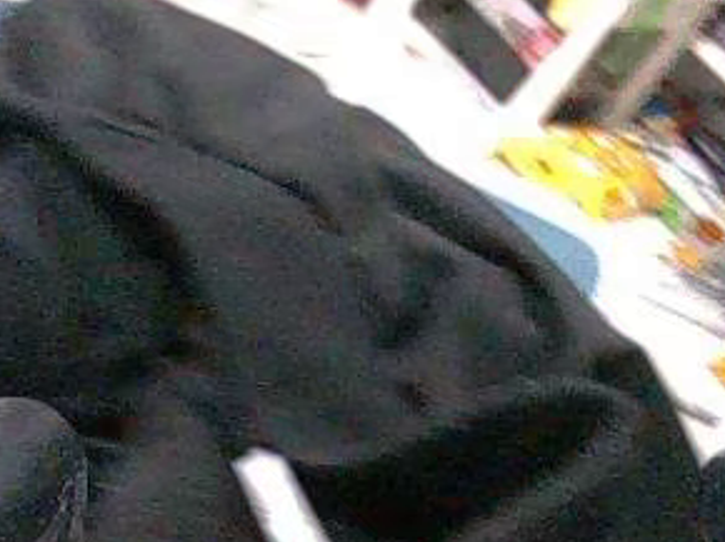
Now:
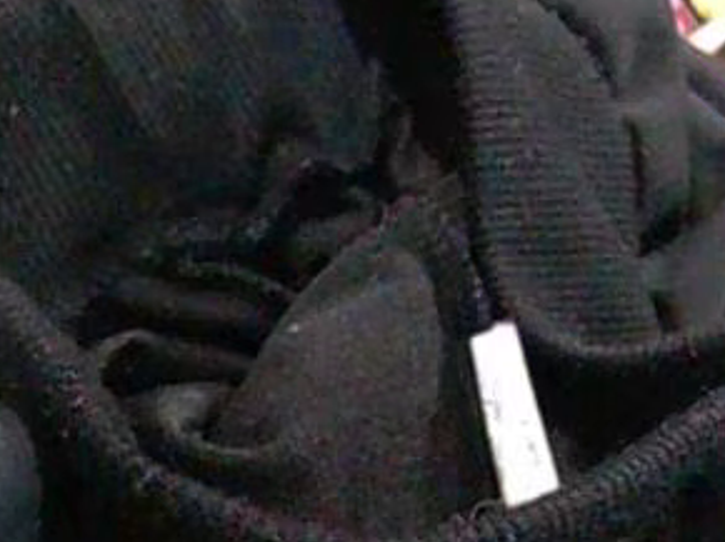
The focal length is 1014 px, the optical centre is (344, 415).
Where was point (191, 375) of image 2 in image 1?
out of view
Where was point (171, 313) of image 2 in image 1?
out of view
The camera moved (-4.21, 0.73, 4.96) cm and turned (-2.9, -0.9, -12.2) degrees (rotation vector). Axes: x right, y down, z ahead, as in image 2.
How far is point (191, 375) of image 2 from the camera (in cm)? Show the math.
Same point in image 1: out of view, so can't triangulate
Depth ~ 12.6 cm
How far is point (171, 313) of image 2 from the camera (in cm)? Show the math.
Same point in image 1: out of view, so can't triangulate
Depth ~ 12.9 cm
